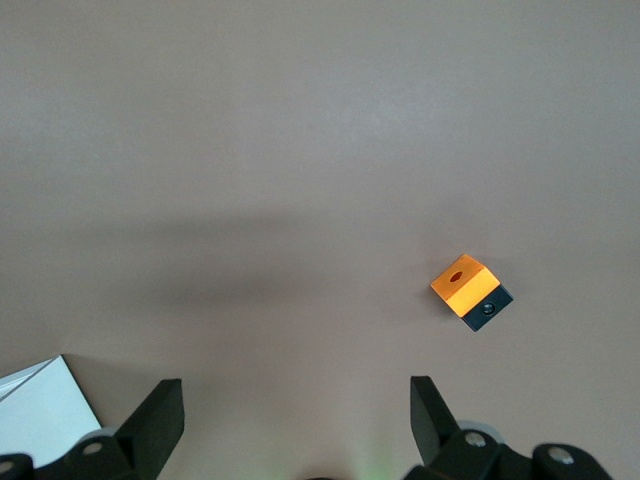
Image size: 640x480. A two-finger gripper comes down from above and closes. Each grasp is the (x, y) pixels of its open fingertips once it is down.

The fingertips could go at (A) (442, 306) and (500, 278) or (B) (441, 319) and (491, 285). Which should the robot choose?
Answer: A

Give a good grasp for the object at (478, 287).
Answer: [[447, 313], [495, 271]]

